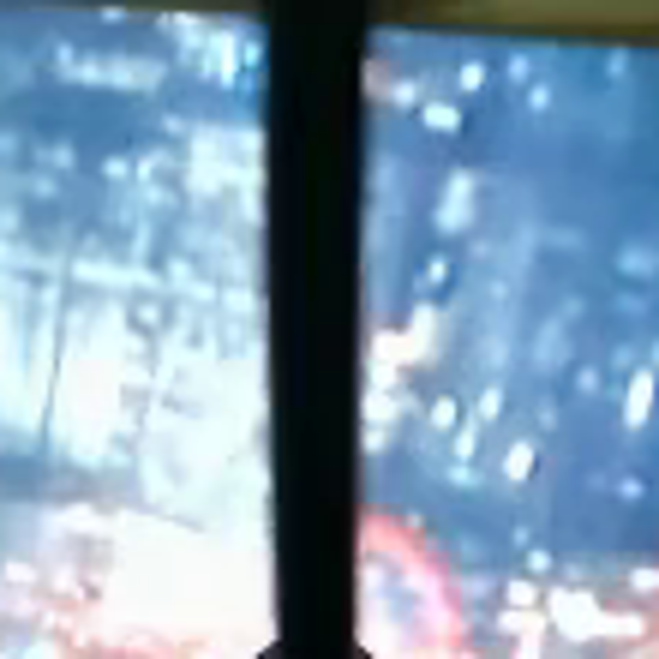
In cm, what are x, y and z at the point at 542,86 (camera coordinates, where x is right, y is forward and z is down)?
(2.0, 14.0, -2.3)

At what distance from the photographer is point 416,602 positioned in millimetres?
149

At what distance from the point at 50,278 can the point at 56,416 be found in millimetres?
15

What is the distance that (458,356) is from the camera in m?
0.146

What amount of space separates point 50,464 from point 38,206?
0.029 metres

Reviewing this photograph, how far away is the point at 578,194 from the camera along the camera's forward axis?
140 millimetres

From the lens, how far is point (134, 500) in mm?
159

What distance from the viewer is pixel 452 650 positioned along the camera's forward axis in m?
0.148

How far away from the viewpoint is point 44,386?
161mm

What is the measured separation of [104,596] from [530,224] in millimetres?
63

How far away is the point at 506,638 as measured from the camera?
0.479 feet

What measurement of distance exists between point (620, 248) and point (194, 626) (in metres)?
0.061

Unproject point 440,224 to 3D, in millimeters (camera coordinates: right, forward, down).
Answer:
(11, 145, -10)

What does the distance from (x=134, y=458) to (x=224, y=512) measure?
1.2 centimetres

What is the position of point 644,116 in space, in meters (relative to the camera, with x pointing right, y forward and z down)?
(0.029, 0.137, -0.020)

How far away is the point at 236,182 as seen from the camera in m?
0.151

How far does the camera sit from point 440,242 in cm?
14.5
